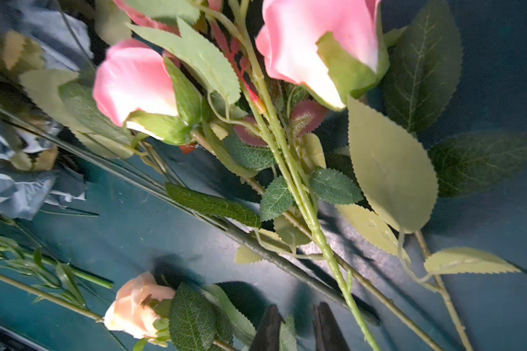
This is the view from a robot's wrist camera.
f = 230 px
please estimate depth for the thin stem at column 220, row 343
Give it in m. Tell me briefly.
=> Roughly 0.194 m.
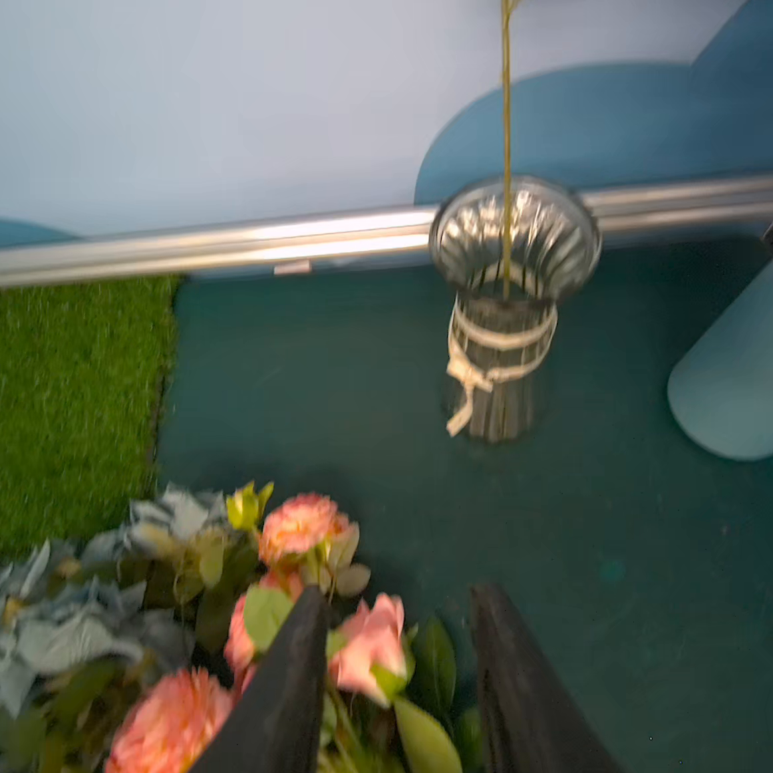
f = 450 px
please estimate depth for the pink flower at column 372, row 630
Give it in m. Tell me briefly.
=> Roughly 0.324 m.
